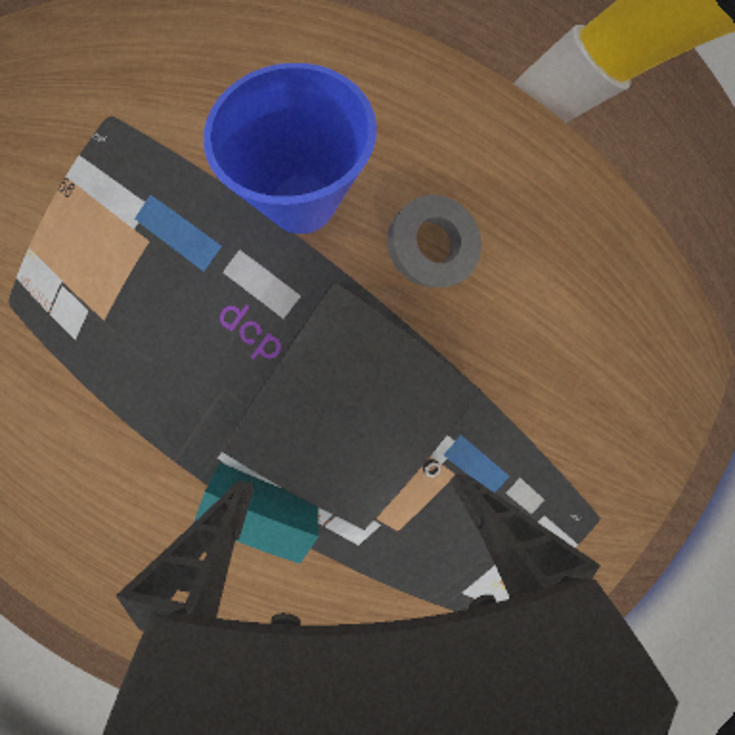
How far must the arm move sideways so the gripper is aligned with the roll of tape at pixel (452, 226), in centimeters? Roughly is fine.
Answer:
8 cm to the right
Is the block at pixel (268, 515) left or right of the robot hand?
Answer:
Left
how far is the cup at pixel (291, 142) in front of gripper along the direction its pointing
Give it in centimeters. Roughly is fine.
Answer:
Roughly 9 cm
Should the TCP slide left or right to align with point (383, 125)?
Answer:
Right
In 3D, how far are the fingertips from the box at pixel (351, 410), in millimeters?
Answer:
Roughly 106 mm
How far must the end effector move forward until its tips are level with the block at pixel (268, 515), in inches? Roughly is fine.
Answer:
Roughly 3 in
